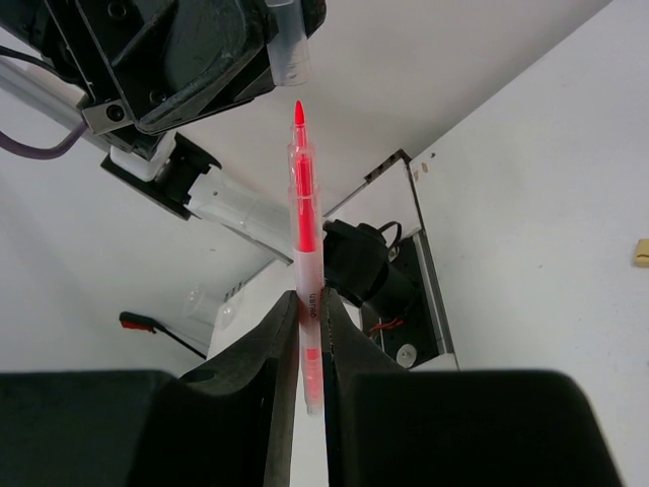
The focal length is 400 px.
point [349, 89] depth value (centimetres) ... 65.4
depth at point [343, 88] (centimetres) ... 65.5
point [116, 189] z-depth (centimetres) ... 79.6
depth at point [94, 237] (centimetres) ... 88.8
